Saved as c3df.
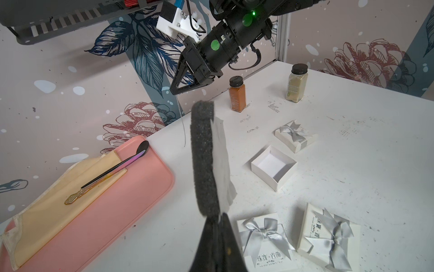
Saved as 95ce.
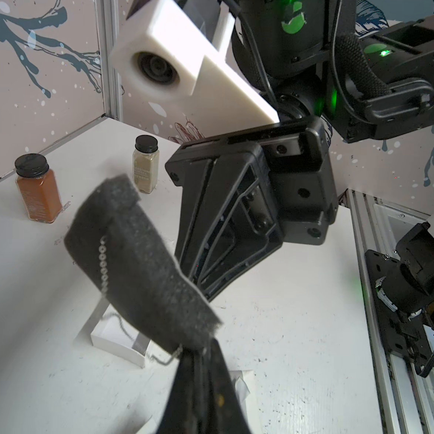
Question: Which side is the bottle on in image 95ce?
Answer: Left

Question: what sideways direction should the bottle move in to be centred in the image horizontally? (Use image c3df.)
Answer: Left

